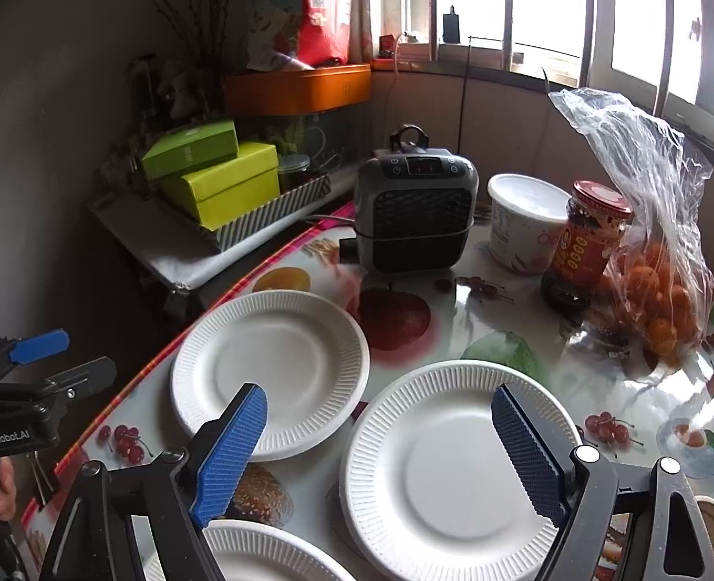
Operator: Find a red-lidded jar. Give the pixel, then the depth in cm.
Robot: [585, 246], 25 centimeters
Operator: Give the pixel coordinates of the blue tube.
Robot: not visible
Operator: Report the depth value at the grey heater. Round it.
Robot: 29 centimeters
Operator: Point to the white tub.
Robot: [523, 222]
